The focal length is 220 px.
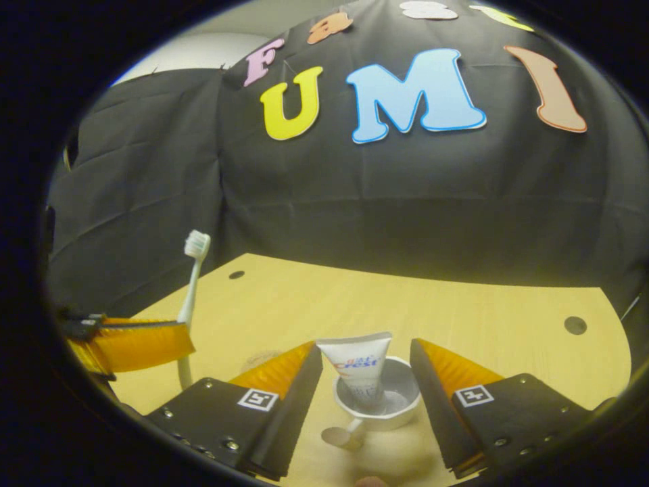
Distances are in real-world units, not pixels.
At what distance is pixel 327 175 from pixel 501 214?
47.4cm

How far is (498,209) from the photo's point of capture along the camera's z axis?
1.145 feet

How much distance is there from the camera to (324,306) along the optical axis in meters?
0.407

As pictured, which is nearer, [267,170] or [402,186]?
[402,186]

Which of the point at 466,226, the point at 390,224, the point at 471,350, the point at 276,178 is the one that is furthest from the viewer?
the point at 276,178

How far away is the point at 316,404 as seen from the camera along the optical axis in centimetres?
19.8

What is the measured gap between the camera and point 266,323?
0.383 m

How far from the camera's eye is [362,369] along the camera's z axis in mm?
115

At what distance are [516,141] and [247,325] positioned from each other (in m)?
0.706

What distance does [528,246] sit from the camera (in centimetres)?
32.1

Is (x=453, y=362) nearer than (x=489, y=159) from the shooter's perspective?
Yes

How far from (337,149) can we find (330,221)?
24.0 cm

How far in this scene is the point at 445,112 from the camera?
1.141ft

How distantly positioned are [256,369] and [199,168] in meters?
1.127

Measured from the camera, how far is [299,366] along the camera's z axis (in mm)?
107

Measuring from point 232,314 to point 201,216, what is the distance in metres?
0.748

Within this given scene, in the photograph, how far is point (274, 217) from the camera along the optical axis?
0.801 meters

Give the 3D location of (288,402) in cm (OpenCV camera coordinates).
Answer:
(-2.1, 7.9, 7.1)

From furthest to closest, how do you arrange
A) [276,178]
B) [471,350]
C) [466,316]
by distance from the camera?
[276,178] → [466,316] → [471,350]

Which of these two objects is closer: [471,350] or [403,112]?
[471,350]

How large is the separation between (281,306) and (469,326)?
356 mm

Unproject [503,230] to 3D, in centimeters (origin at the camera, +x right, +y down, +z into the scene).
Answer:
(38.4, -3.7, 35.4)

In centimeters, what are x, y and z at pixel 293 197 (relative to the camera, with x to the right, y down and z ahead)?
(-10.7, -17.5, 71.0)
